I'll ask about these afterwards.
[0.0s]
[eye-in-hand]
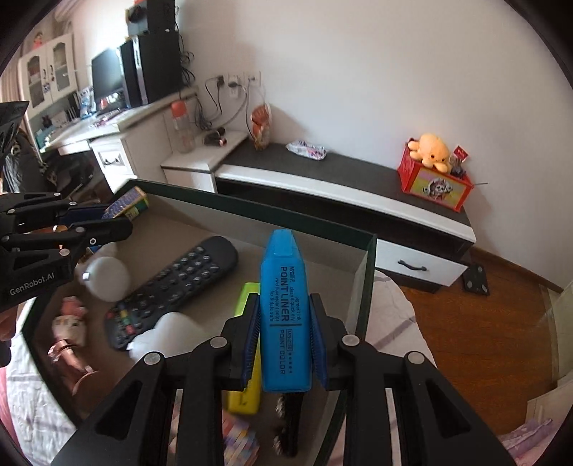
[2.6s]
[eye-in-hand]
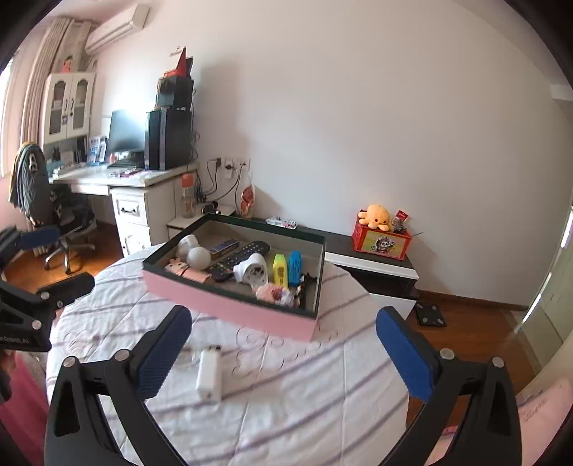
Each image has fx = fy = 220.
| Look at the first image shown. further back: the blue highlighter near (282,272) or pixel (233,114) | Pixel (233,114) |
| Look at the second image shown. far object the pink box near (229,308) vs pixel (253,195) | Pixel (253,195) |
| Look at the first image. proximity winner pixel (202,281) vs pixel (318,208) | Pixel (202,281) |
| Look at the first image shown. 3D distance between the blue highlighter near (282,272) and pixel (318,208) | 30.4 inches |
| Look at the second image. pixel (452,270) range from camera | 54.5 inches |
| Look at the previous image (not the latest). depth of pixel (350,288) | 7.6 inches |
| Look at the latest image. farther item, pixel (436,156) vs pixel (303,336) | Pixel (436,156) |
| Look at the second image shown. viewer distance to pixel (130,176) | 37.8 inches |
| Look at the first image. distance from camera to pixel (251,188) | 35.5 inches |
